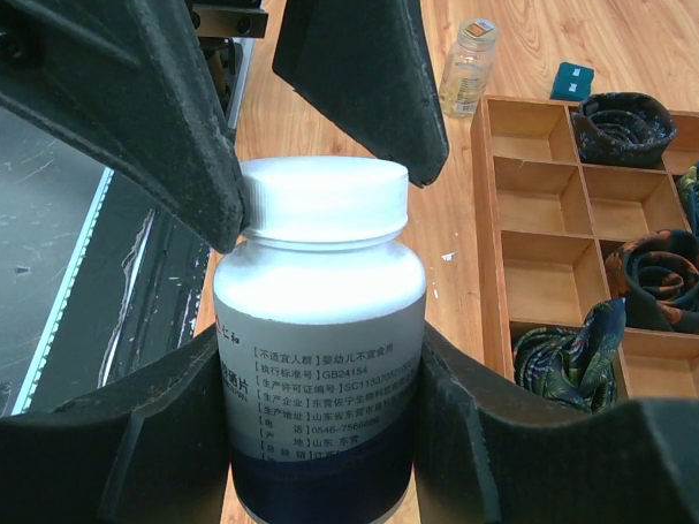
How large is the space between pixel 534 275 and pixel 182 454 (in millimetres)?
386

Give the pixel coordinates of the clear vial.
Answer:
(468,65)

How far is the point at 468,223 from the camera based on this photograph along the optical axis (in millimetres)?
446

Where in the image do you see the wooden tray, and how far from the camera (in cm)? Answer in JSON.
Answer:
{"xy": [486, 257], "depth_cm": 39.5}

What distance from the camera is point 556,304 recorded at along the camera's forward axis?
399mm

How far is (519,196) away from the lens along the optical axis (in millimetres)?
458

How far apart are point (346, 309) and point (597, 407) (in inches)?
11.22

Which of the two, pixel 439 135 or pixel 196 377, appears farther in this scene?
pixel 439 135

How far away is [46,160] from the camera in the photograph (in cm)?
47.0

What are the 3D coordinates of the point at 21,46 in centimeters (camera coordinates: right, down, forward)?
(-7.0, -4.6, 9.4)

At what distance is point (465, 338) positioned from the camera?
1.266 ft

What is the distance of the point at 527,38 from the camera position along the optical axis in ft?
1.972

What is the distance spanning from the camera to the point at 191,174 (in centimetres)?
8.1

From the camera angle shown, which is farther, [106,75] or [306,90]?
[306,90]

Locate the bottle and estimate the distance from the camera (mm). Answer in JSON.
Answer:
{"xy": [323, 279], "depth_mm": 87}

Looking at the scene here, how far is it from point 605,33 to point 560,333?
493 mm

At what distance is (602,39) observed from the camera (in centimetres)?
60.4

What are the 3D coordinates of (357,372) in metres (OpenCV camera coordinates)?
(0.002, 0.022, 0.090)

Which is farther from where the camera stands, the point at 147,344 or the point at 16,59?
the point at 147,344

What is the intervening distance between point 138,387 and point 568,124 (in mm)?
476
